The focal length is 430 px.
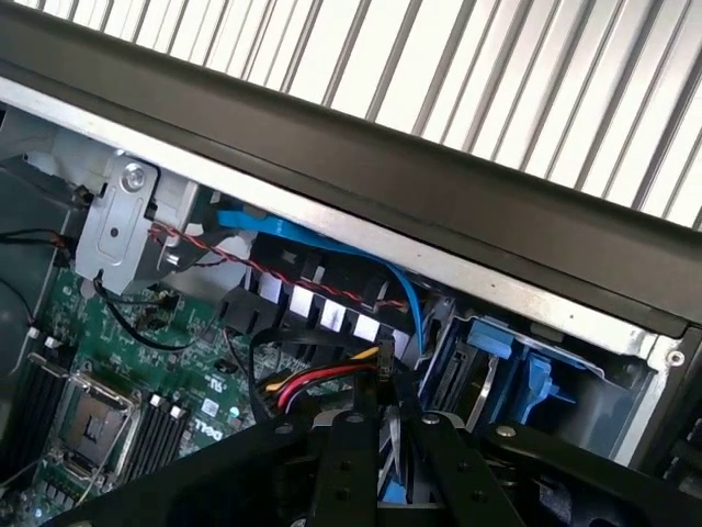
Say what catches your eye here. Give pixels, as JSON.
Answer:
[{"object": "disk", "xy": [388, 485]}, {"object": "blue data cable", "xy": [275, 231]}]

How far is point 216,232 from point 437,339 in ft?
0.412

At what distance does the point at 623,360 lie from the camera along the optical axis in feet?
0.509

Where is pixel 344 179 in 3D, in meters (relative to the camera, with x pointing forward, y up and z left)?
(0.166, 0.034, 0.002)

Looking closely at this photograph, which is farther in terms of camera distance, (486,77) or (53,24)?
(486,77)

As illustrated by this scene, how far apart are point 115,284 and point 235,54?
0.738ft

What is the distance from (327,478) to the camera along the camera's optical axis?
7.9cm

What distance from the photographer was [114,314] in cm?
34.7

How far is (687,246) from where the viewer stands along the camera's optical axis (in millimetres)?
140

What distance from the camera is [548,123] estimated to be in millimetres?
310

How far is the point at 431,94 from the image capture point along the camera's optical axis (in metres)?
0.332

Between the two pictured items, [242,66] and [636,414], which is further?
[242,66]

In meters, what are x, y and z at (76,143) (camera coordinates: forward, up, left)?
(0.286, 0.084, 0.184)

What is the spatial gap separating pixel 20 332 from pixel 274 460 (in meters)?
0.400

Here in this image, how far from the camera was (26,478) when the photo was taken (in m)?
0.393

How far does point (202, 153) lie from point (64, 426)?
34.1 centimetres

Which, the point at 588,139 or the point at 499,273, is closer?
the point at 499,273

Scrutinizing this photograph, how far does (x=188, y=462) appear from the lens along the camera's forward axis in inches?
3.40
